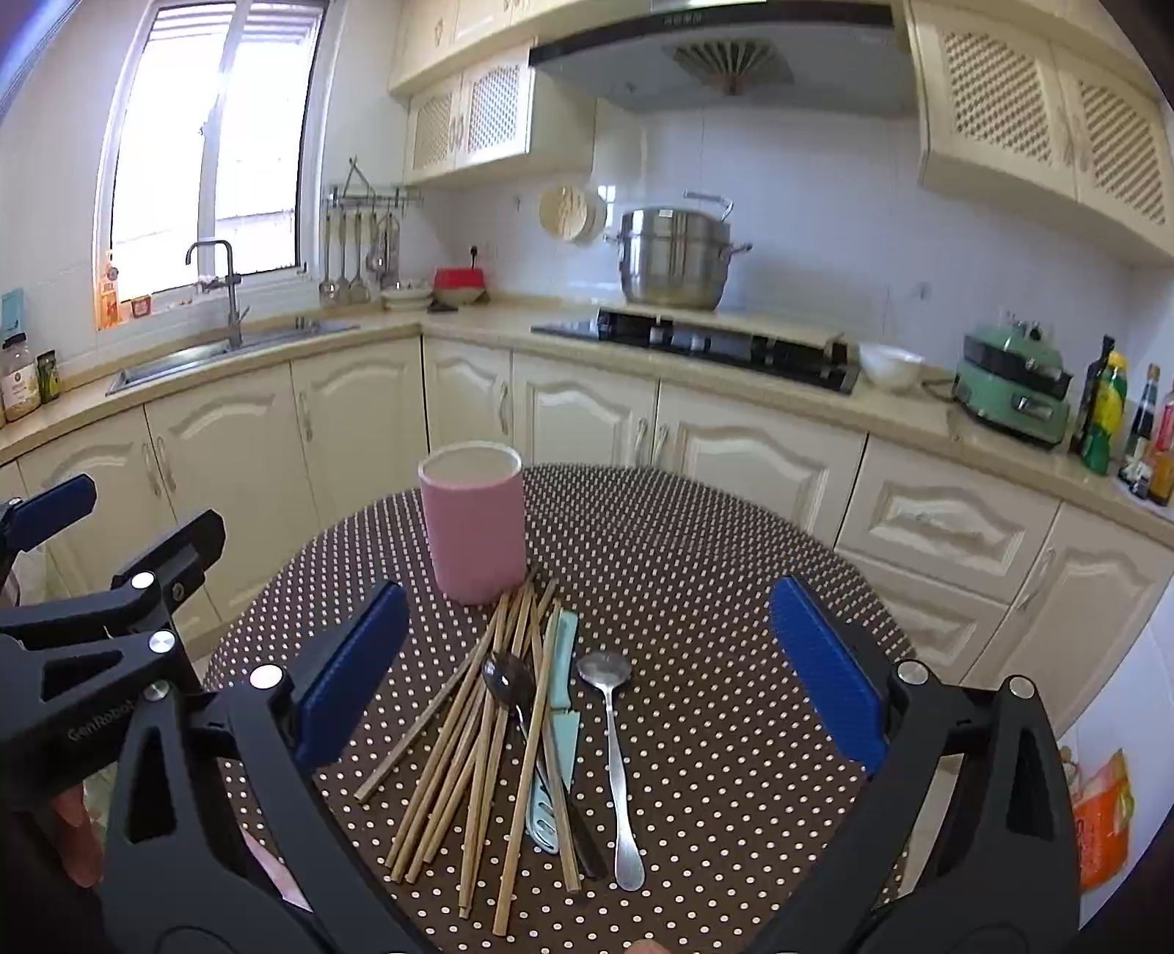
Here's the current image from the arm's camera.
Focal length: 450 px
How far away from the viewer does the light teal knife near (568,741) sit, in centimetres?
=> 23cm.
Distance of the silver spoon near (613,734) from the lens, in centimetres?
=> The silver spoon near (613,734) sits about 24cm away.
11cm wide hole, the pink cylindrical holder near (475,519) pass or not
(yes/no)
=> Yes
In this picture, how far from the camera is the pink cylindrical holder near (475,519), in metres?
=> Close to 0.32m.
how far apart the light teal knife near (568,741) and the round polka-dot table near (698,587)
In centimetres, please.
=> Around 19cm, point to point.
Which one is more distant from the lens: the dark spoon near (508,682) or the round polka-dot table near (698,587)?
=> The round polka-dot table, it's more distant.
